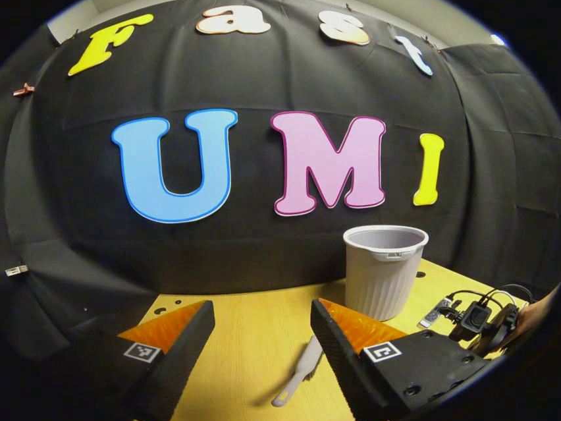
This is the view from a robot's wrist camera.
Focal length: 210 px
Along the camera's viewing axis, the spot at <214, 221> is 48 cm out.
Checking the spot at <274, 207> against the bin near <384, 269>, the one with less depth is the bin near <384, 269>.
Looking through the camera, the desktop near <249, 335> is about 45 cm away.
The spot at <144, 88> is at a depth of 36 cm.
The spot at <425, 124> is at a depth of 54 cm.
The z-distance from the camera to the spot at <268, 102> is 43 cm.
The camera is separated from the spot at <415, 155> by 55 cm.
